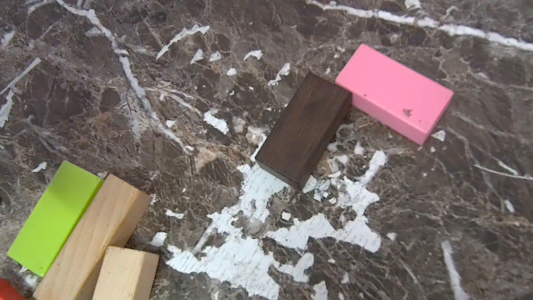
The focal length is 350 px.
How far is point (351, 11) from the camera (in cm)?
23.1
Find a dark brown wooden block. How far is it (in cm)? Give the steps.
Location: (294, 147)
Opposite edges: (276, 176), (333, 83)
Size in the image = sqrt((333 - 276)**2 + (176 - 83)**2) = 109 px
Actual size ~ 6.1 cm
Depth = focal length * actual size / size in the image = 350 * 6.1 / 109 = 19.6 cm
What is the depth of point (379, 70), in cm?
19.9
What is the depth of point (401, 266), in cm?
18.2
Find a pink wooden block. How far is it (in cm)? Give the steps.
Location: (396, 95)
Opposite edges: (344, 68), (438, 119)
Size in the image = sqrt((438 - 344)**2 + (119 - 68)**2) = 107 px
Actual size ~ 6.0 cm
Depth = focal length * actual size / size in the image = 350 * 6.0 / 107 = 19.6 cm
